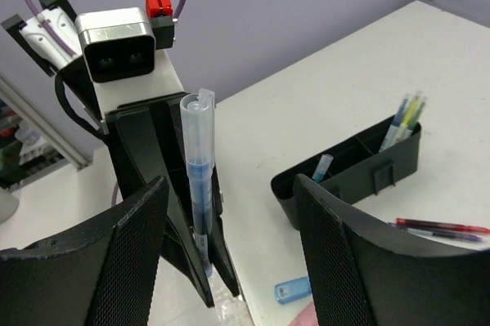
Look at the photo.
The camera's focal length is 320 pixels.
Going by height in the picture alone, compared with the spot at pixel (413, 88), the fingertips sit lower.
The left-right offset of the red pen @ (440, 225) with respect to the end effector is 0.295 metres to the right.
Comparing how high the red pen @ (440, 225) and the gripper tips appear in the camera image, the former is lower.
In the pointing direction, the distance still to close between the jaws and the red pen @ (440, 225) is 0.110 metres.
